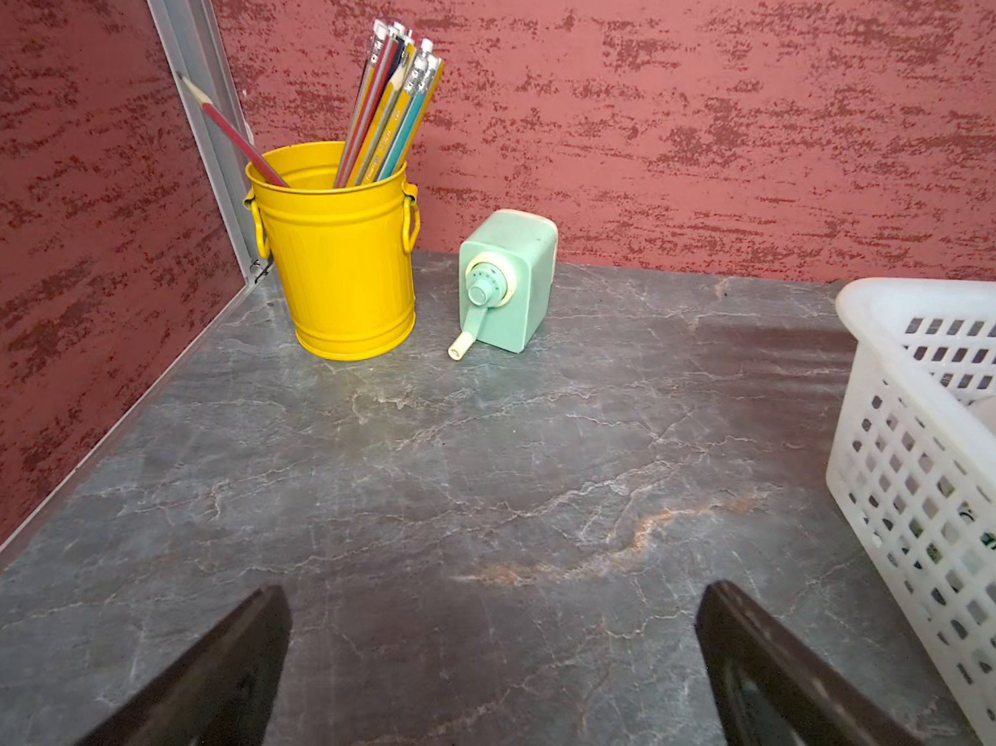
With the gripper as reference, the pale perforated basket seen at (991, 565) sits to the right.
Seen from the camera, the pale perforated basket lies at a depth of six inches.
